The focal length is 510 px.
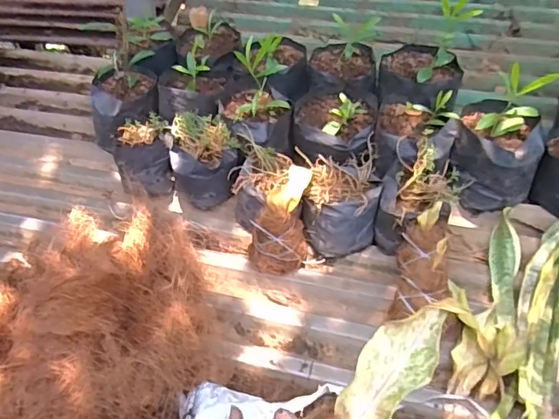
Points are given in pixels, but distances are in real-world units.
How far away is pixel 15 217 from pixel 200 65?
48.6cm

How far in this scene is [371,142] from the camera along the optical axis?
38.79 inches

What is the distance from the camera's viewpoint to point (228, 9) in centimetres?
151.2

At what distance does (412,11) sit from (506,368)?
1008 millimetres

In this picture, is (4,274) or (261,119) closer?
(4,274)

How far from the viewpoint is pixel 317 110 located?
1042 mm

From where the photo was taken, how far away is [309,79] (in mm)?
1059

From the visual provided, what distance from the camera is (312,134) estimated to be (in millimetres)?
990

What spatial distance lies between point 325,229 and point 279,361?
0.24 meters

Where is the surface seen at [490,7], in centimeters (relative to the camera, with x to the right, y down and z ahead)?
(57.7, -56.8, 151.4)

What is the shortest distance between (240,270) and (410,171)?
1.150ft

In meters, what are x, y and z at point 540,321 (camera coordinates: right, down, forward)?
(0.393, 0.171, 0.858)

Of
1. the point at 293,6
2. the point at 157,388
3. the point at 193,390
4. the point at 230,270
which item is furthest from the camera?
the point at 293,6

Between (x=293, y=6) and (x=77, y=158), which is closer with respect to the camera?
(x=77, y=158)

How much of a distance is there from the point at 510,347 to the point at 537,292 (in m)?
0.14

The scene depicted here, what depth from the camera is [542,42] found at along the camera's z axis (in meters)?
1.39

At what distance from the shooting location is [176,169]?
37.84 inches

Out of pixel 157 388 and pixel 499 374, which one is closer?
pixel 157 388

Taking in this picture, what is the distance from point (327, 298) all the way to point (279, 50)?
1.787ft

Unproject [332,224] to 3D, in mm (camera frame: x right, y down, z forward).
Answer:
(88, 26, 918)

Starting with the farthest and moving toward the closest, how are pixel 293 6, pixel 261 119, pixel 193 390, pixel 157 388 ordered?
pixel 293 6 > pixel 261 119 > pixel 193 390 > pixel 157 388

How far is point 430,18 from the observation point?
55.85 inches

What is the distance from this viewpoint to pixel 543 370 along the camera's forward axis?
2.622 feet
